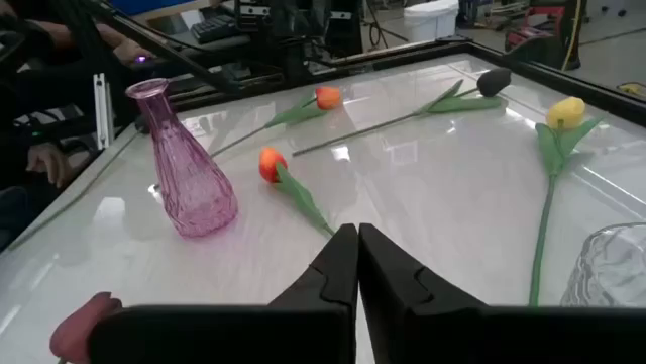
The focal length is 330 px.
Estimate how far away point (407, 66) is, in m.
0.680
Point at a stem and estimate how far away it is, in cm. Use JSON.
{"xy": [535, 289], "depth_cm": 21.5}
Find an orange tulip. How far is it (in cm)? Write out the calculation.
Position in the image: (270, 155)
Edges: (263, 178), (278, 152)
Apparent size = √((278 - 263)² + (178 - 152)²) = 30 px
Real size ≈ 3.5 cm
Distance = focal length · real size / apparent size = 330 · 3.5 / 30 = 38.5 cm
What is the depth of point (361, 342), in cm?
20.6
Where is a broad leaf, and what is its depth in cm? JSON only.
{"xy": [288, 185], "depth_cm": 34.6}
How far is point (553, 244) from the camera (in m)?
0.243
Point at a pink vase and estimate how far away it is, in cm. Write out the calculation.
Position in the image: (200, 202)
Edges: (151, 80), (211, 231)
Apparent size = √((211 - 151)² + (231 - 80)²) = 162 px
Real size ≈ 14.9 cm
Distance = focal length · real size / apparent size = 330 · 14.9 / 162 = 30.4 cm
